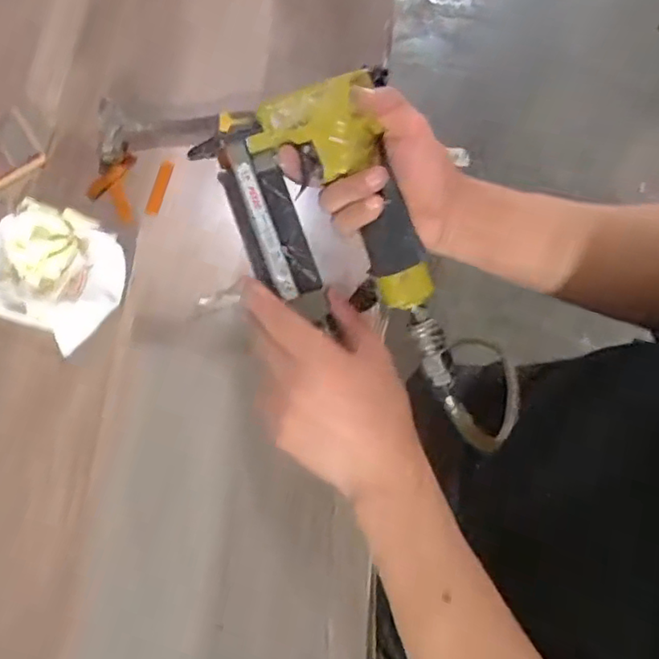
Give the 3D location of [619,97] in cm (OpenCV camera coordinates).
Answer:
(89.5, -73.2, 182.5)

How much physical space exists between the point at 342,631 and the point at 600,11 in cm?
199.0

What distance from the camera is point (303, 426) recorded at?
36.9cm

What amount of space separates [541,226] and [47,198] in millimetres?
508

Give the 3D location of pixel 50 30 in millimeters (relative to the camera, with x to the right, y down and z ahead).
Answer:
(-365, -390, 664)

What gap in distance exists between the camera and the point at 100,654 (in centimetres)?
50.5

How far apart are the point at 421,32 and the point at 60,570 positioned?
1808mm

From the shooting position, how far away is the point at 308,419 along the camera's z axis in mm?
365

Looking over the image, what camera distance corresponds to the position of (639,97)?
1840mm

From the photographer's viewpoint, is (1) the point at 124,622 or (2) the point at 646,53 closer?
(1) the point at 124,622

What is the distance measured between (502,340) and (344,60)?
45.7 cm

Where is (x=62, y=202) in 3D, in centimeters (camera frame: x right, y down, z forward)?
(-30.7, -14.6, 60.9)

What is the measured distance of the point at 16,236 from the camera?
0.49m

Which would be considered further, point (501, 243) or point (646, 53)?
point (646, 53)

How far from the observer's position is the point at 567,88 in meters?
1.84

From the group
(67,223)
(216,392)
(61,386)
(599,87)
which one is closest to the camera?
(67,223)

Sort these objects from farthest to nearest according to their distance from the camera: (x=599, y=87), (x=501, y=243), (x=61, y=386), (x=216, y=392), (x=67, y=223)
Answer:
(x=599, y=87) > (x=216, y=392) > (x=61, y=386) > (x=67, y=223) > (x=501, y=243)

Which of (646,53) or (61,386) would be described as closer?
(61,386)

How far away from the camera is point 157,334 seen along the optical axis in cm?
53.5

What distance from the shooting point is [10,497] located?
1.794 feet

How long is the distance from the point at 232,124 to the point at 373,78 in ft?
0.78

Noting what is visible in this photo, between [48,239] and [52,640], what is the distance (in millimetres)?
347

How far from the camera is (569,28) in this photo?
1.89 meters
